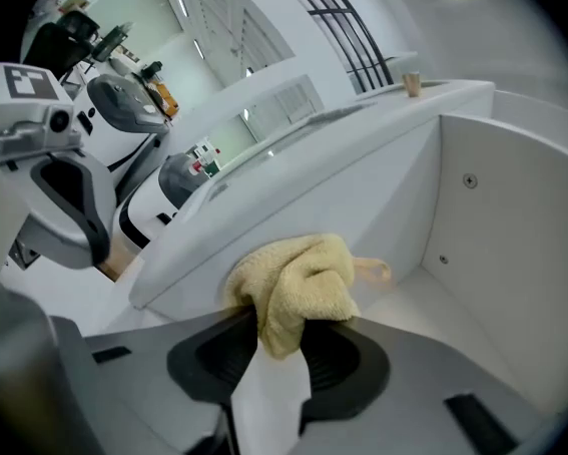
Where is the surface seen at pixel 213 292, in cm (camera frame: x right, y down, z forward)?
(-5.1, 4.7, 9.9)

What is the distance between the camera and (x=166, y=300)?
9.0 centimetres

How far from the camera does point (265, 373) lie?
0.206 metres

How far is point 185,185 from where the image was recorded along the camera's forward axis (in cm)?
72.0

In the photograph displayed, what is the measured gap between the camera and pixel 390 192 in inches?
3.99

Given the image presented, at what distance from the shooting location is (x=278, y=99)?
2043 mm

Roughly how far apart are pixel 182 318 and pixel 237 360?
0.086m

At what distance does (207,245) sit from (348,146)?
0.097 metres

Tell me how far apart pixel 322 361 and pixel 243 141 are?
5.796 m

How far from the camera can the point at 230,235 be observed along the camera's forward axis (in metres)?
0.082

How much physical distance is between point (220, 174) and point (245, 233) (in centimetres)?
25.9

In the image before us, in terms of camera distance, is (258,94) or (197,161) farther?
(258,94)

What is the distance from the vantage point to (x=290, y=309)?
0.068 metres

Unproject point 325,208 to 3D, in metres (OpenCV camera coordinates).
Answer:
(0.025, -0.012, 0.092)

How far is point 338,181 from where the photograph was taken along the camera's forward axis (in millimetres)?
85

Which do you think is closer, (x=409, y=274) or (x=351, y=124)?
(x=351, y=124)

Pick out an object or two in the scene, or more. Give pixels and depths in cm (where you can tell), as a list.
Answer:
- shelf floor (432, 313)
- cloth (298, 281): 7.4 cm

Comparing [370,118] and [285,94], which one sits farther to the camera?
[285,94]
